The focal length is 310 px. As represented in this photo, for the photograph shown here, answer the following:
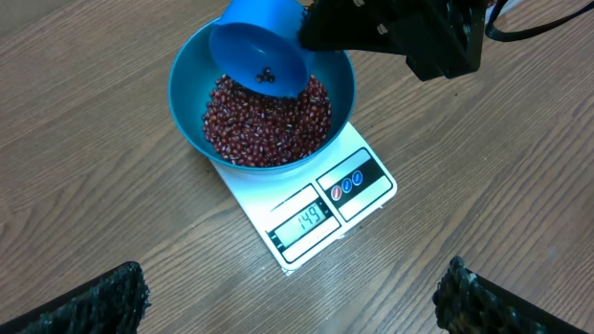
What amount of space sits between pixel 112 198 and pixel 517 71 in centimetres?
52.8

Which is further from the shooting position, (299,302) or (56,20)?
(56,20)

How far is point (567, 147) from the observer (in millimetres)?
374

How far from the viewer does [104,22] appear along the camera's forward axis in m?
0.42

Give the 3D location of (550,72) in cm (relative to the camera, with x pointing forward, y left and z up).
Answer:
(41.1, -33.9, 12.7)

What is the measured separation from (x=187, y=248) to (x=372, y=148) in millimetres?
235

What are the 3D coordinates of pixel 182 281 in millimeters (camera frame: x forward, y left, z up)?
(313, 117, -117)

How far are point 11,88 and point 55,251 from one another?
22.3cm

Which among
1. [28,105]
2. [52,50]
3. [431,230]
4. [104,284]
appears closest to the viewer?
[104,284]

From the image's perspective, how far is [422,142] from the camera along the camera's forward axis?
1.221 feet

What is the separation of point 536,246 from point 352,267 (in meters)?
0.20

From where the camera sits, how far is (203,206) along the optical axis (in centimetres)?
34.0

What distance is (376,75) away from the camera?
0.40m

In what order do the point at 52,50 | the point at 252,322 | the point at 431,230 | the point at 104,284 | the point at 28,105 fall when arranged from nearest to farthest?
the point at 104,284, the point at 252,322, the point at 431,230, the point at 28,105, the point at 52,50

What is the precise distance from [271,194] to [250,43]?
14.8 cm

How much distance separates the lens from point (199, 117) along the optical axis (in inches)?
12.46

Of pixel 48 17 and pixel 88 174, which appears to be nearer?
pixel 88 174

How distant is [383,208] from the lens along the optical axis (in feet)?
1.13

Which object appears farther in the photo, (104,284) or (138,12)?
(138,12)

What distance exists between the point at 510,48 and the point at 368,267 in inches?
14.18

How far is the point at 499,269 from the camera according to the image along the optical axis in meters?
0.32

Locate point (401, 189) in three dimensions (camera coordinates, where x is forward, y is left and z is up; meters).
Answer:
(0.352, -0.118, -0.025)

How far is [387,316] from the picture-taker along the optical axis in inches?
12.04
